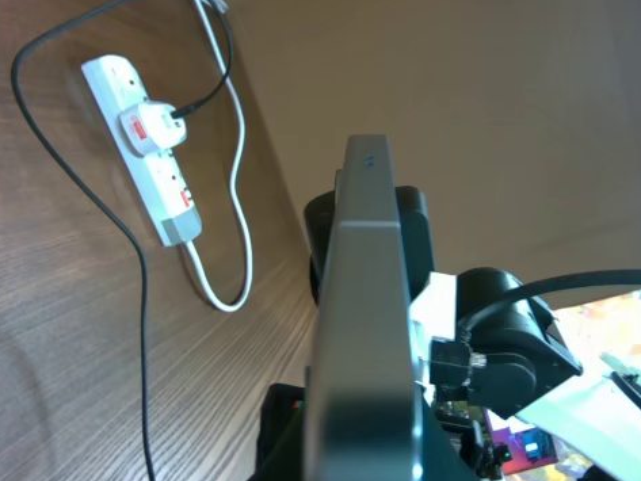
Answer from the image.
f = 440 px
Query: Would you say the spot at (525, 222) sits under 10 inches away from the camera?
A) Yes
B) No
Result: B
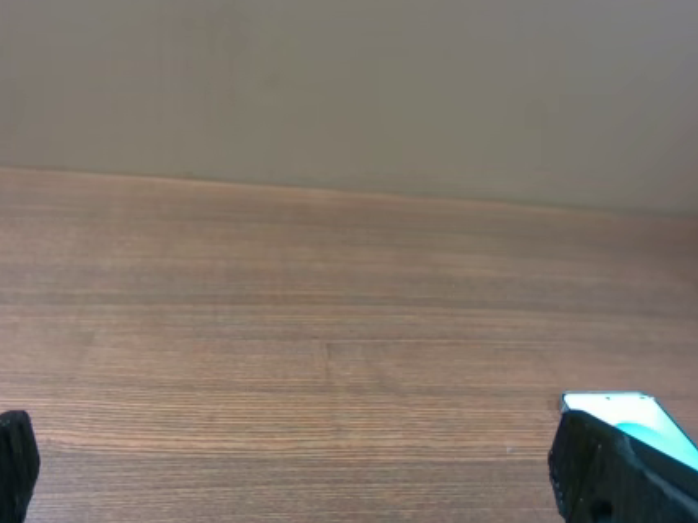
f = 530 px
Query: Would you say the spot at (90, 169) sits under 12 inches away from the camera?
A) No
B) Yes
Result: A
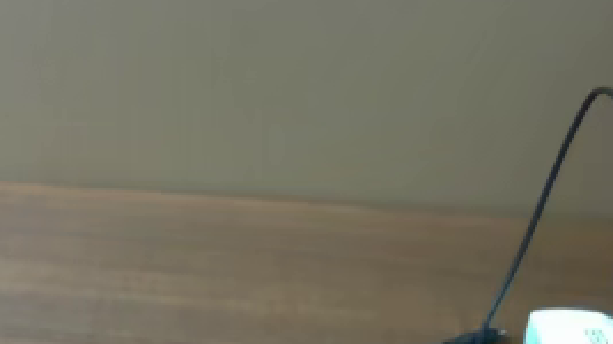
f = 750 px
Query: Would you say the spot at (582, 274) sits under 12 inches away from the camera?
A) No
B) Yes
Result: A
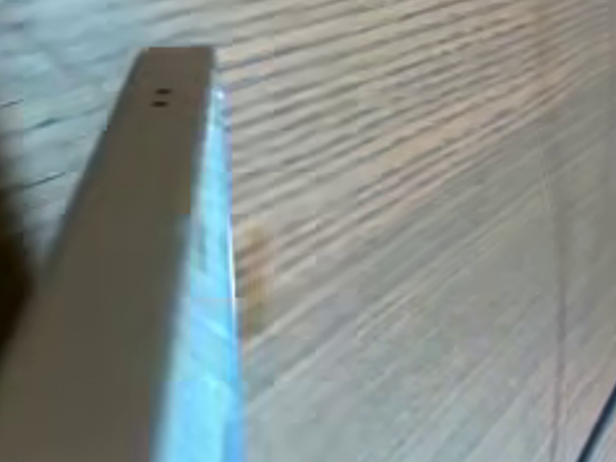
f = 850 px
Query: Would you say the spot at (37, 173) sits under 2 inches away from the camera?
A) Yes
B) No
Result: B
